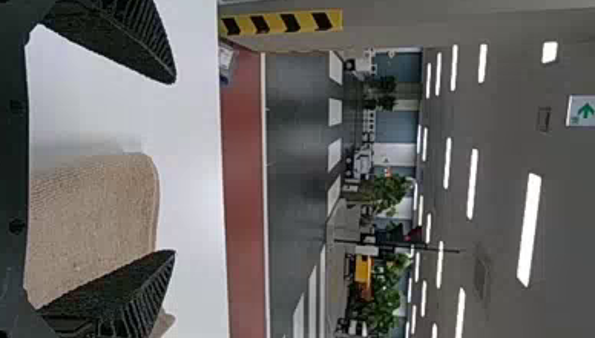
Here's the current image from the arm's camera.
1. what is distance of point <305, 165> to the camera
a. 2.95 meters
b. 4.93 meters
b.
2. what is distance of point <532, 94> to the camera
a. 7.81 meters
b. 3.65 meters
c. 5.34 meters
b.
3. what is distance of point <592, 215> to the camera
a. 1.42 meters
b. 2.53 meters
b.
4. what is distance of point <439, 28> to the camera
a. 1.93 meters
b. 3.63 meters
a.
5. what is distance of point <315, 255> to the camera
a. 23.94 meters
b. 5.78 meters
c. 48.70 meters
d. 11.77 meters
b.
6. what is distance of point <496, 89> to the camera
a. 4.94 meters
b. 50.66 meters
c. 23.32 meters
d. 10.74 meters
a.
